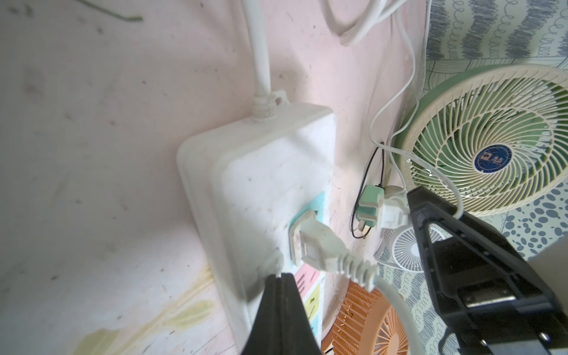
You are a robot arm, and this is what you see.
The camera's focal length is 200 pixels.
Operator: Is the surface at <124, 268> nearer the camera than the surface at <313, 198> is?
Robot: Yes.
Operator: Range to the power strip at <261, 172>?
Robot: 0.073 metres.
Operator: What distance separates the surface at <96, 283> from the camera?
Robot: 0.065 metres.
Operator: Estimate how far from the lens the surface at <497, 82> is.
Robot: 0.269 metres.
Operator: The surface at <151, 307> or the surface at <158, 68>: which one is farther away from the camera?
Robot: The surface at <151, 307>.
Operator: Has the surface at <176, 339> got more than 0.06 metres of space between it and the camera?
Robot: Yes.
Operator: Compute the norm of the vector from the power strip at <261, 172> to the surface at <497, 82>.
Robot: 0.377 metres.
